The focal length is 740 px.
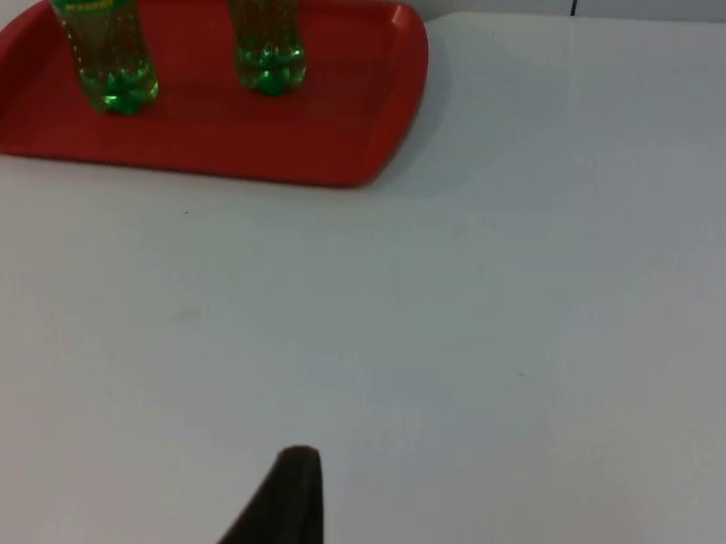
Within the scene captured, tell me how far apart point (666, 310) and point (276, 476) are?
441 millimetres

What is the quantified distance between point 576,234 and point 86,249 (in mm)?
353

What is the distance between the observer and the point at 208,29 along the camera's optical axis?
72.4 cm

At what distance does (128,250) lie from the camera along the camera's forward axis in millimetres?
538

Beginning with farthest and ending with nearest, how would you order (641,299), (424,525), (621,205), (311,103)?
(311,103), (621,205), (641,299), (424,525)

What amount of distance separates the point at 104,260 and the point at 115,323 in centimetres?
6.1

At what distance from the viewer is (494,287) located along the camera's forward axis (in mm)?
506

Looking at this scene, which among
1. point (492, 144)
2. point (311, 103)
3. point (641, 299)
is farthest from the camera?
point (311, 103)

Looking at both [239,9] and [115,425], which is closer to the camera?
[115,425]

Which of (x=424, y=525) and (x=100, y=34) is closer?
(x=424, y=525)

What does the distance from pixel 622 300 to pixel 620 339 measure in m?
0.033

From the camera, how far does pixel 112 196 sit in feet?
1.892

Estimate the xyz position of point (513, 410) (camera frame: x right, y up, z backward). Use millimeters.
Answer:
(89, -83, -442)

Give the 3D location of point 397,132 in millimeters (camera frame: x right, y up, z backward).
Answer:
(27, 112, -598)

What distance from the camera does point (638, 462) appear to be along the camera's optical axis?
0.418 meters

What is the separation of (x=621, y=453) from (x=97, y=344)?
329 mm

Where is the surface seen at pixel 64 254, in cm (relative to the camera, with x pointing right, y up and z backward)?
(-21.5, 1.3, -53.8)

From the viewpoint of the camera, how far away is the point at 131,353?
0.477 metres

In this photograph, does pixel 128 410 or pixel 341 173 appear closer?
pixel 128 410

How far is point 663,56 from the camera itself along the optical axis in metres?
0.679

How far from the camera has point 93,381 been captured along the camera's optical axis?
46.4 cm

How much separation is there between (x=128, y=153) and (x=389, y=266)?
0.242 m

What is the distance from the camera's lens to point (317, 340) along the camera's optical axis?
0.480 m
